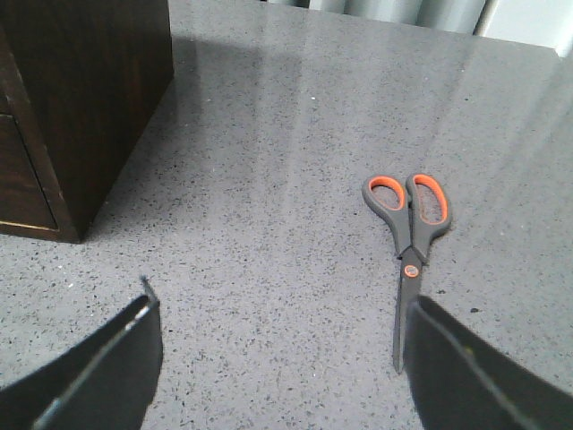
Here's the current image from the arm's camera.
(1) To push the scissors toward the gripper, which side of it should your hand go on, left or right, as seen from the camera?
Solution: right
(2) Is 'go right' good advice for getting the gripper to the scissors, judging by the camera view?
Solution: yes
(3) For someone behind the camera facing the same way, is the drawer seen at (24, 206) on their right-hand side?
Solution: no
